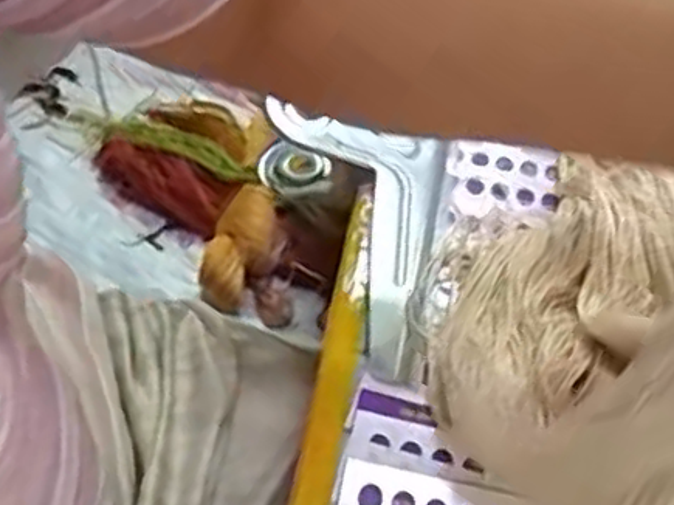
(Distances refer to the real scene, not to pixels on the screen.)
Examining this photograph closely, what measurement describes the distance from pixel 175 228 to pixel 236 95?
0.844ft

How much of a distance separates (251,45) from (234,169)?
857 mm

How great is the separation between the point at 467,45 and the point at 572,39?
0.041 metres

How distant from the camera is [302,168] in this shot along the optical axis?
541 millimetres

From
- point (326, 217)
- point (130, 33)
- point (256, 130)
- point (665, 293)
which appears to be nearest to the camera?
point (130, 33)

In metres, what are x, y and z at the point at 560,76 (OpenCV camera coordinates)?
(0.085, -0.067, 0.348)

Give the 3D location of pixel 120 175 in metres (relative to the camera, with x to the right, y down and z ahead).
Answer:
(-0.299, -0.106, 1.247)

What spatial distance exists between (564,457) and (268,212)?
818mm

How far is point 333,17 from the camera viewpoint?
1.209ft

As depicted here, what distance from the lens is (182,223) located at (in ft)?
4.001

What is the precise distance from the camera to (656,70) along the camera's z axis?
327 mm

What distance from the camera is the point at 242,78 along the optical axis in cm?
38.3

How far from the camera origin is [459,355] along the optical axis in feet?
1.276

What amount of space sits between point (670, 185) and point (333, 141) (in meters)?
0.171

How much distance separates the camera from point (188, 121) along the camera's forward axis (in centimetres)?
131.6

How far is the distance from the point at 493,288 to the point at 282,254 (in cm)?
75.5

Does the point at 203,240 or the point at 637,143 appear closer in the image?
the point at 637,143

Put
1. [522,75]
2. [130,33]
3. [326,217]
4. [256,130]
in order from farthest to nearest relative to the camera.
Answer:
[256,130]
[326,217]
[522,75]
[130,33]

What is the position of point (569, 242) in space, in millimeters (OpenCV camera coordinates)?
(107, -5, 420)

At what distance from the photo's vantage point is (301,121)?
1.613 ft

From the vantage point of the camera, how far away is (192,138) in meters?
1.251

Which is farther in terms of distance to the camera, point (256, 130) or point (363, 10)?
point (256, 130)
